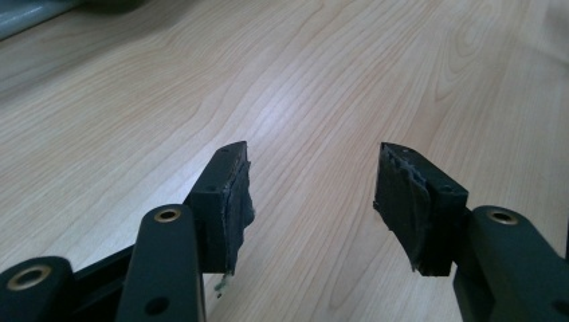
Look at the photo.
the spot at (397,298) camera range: 16cm
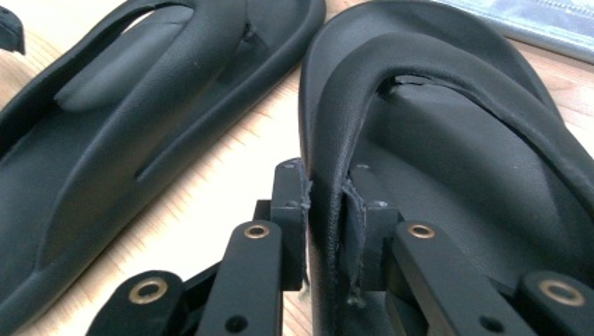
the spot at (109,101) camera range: 18cm
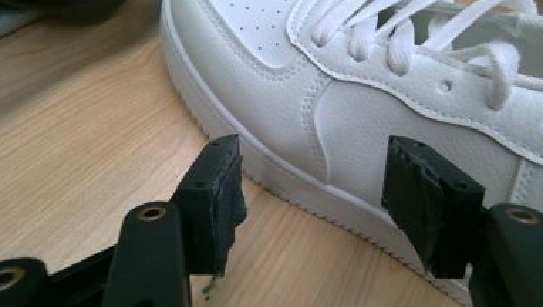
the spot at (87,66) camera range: 17cm
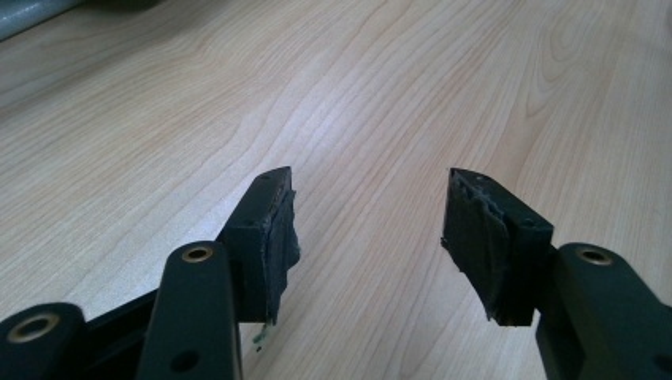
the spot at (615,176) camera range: 23cm
